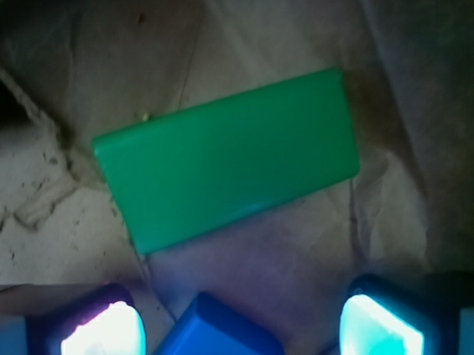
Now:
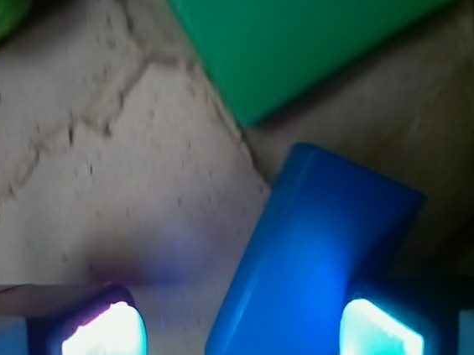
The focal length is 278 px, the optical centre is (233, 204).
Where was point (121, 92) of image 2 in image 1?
moved
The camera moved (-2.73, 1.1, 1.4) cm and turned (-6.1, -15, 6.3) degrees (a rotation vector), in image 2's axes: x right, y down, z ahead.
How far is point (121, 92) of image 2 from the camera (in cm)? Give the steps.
Match in image 1: it moved, so can't triangulate
Depth: about 7.5 cm
